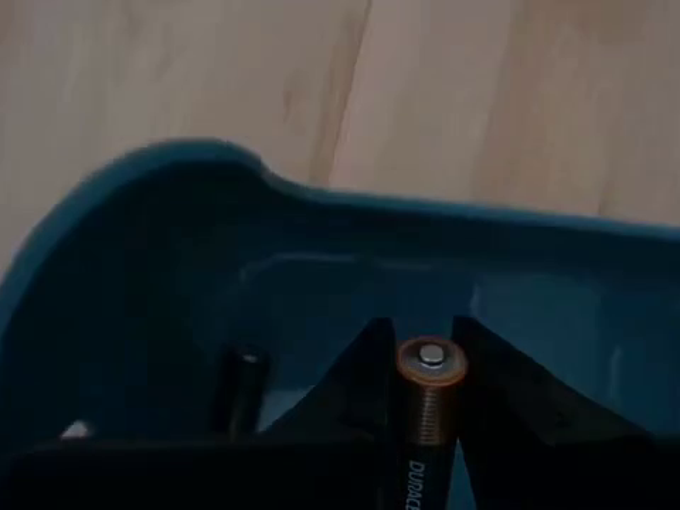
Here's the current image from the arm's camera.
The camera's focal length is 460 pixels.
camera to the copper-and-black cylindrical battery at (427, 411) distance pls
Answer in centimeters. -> About 8.0 cm.
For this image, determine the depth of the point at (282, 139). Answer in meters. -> About 0.143 m.
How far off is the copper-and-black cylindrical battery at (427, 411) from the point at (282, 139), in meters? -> About 0.095 m.
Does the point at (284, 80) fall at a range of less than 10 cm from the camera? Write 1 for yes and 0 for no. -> 0
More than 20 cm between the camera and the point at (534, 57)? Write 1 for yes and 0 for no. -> 0
